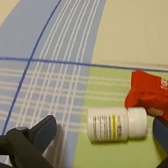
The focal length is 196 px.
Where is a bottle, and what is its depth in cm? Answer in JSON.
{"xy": [116, 125], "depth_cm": 14.8}
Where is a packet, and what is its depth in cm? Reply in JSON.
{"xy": [159, 100], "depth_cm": 16.6}
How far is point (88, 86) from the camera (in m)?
0.200
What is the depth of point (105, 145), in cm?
16.2
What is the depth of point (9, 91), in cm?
19.4
